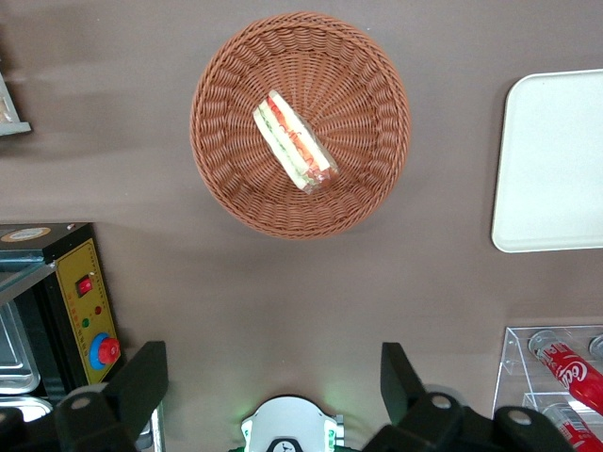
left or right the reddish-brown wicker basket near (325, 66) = Right
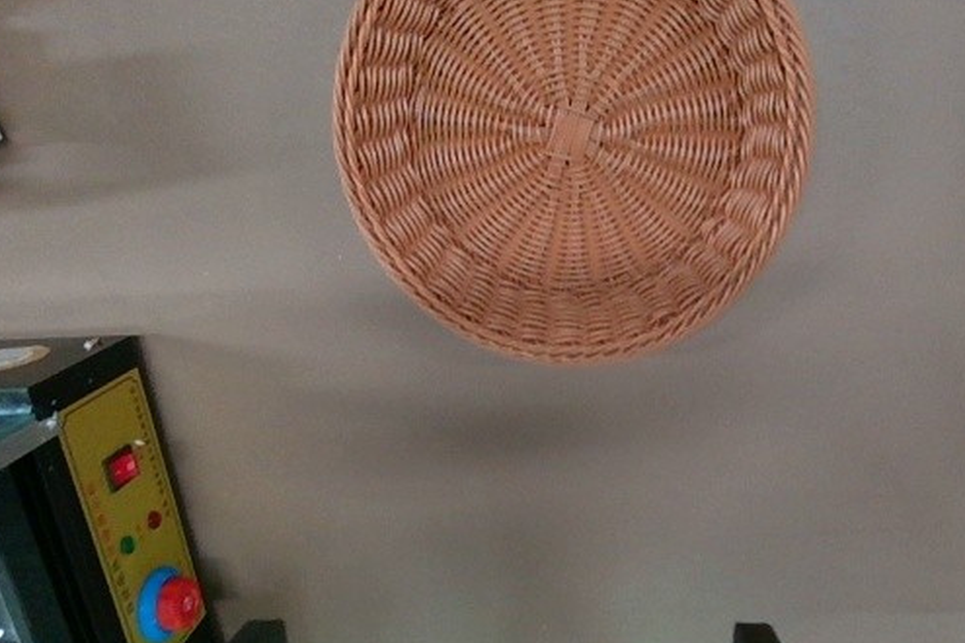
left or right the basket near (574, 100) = Right
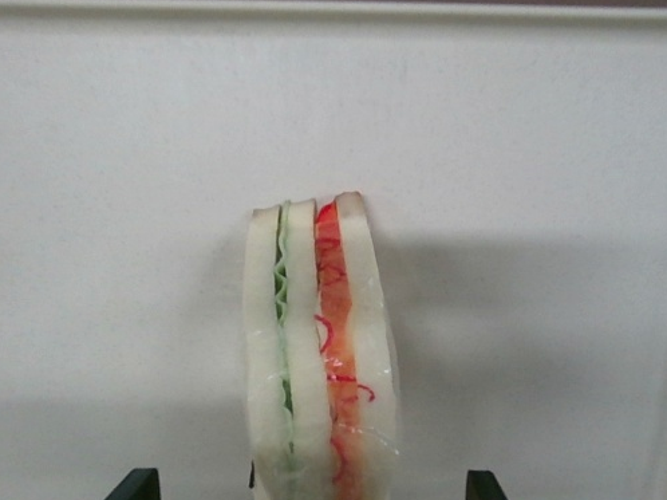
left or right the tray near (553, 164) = Right
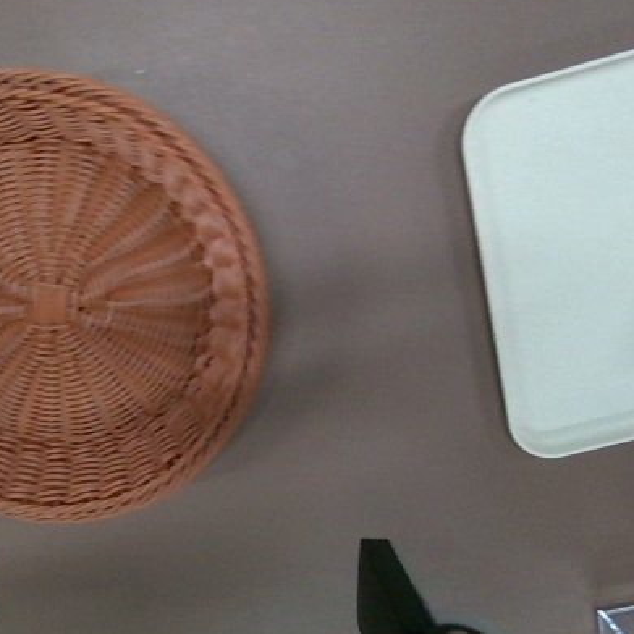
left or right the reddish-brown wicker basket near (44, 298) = Left
